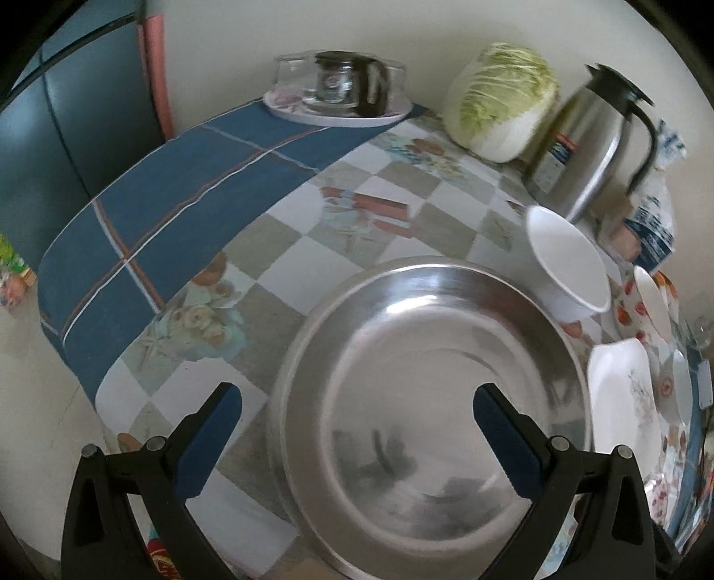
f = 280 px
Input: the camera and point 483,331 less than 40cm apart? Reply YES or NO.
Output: YES
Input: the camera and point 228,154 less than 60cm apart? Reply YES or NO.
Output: YES
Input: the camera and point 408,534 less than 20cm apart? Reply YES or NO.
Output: YES
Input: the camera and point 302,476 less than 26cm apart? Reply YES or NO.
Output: YES
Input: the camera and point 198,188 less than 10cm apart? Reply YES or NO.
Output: NO
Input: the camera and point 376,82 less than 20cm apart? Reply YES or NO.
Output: NO
